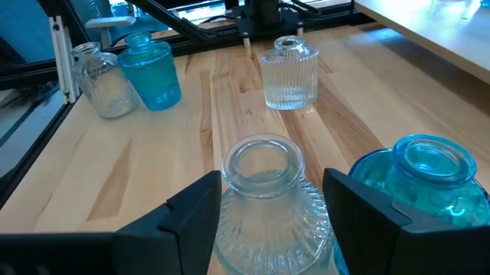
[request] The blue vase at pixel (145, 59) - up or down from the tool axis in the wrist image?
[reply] up
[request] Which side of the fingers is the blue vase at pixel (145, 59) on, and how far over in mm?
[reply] left by 143 millimeters
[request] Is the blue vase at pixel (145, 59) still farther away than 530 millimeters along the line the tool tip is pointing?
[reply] no
